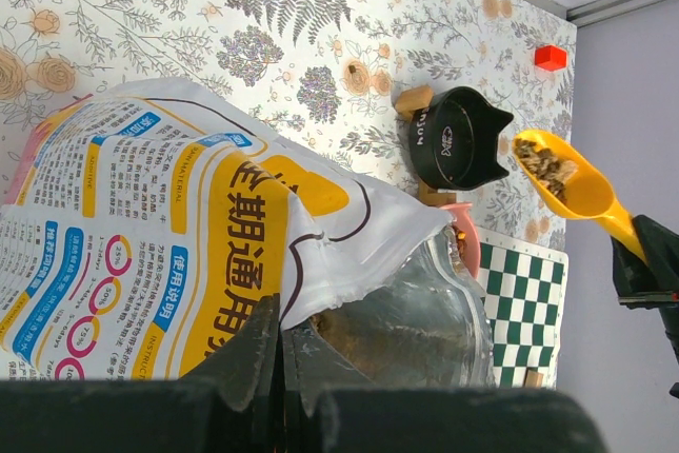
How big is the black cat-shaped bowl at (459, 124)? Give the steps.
Actual span ≈ 12.7 cm
Opposite edges: (455, 188), (464, 87)
Span in the image = √((464 - 455)² + (188 - 87)²) = 101 px
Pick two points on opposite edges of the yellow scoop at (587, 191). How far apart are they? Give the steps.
Actual span ≈ 5.9 cm
Opposite edges: (563, 216), (603, 176)
Span in the image = √((603 - 563)² + (216 - 176)²) = 57 px
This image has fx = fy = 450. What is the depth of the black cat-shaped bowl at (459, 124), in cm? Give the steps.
Distance from the camera = focal length × actual span / span in the image = 450 × 12.7 / 101 = 56.6 cm
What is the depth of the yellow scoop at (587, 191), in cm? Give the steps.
Distance from the camera = focal length × actual span / span in the image = 450 × 5.9 / 57 = 46.6 cm
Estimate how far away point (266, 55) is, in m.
0.457
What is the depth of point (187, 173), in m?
0.181
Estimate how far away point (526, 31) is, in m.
0.704
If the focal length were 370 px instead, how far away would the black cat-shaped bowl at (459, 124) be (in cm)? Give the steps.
Distance from the camera = focal length × actual span / span in the image = 370 × 12.7 / 101 = 46.5 cm
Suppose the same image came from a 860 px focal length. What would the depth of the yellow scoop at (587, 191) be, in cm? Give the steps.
Distance from the camera = focal length × actual span / span in the image = 860 × 5.9 / 57 = 89.0 cm
